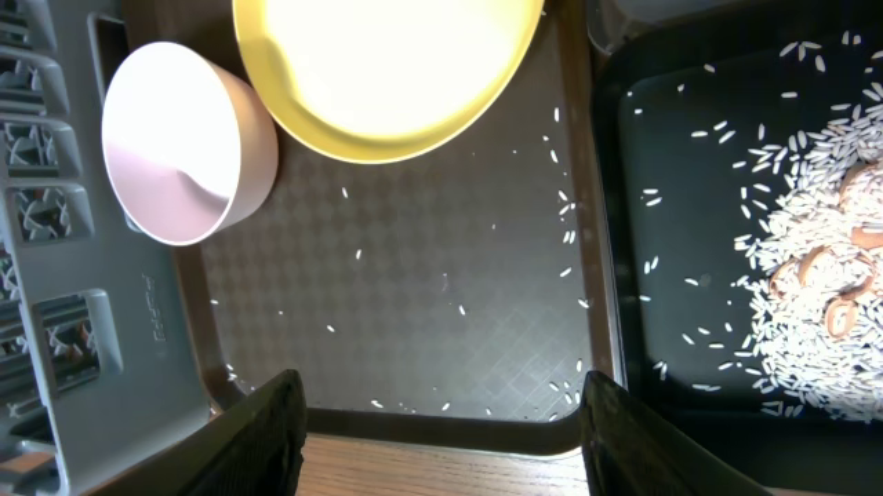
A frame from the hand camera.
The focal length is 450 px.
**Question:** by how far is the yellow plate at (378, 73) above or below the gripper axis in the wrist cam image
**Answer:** up: 5.5 centimeters

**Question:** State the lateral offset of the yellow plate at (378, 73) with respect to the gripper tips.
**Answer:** left: 3.5 centimeters

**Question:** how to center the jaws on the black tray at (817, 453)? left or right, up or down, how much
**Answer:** right: 16.7 centimeters / down: 9.4 centimeters

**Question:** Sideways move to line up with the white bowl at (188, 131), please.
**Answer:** left: 17.9 centimeters

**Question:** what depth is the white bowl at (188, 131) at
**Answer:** 31.6 centimeters

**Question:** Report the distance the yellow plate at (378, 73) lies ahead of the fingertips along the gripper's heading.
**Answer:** 20.1 centimeters

